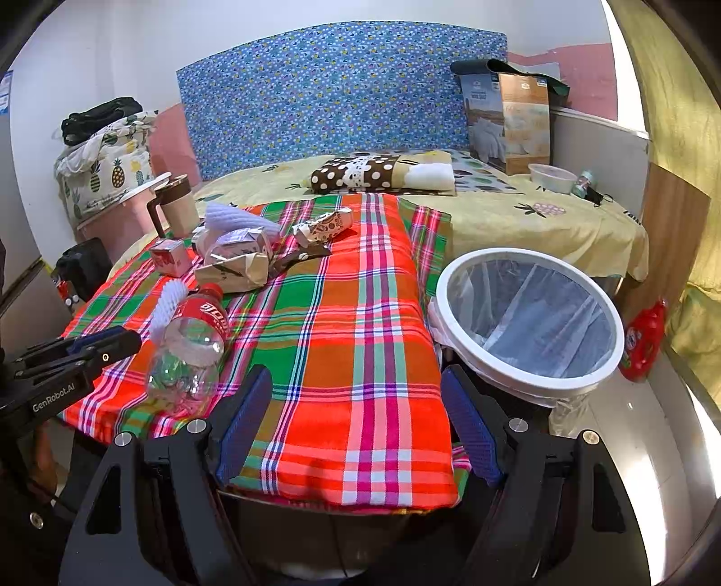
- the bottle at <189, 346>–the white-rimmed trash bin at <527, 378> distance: 0.281 metres
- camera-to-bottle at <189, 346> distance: 0.203 metres
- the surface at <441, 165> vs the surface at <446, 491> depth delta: 0.632 metres
